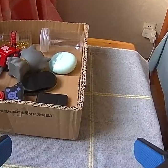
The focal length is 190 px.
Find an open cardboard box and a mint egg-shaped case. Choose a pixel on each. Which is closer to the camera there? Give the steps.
Open cardboard box: at (8, 117), depth: about 24.5 cm
Mint egg-shaped case: at (63, 63), depth: about 35.0 cm
Comparison: 24.5 < 35.0
Answer: open cardboard box
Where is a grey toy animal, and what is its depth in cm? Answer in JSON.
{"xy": [25, 64], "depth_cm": 31.5}
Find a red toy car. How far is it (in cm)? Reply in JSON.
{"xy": [3, 55], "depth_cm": 33.0}
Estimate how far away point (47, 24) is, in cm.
40.1
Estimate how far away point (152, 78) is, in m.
1.10
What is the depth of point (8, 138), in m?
0.12
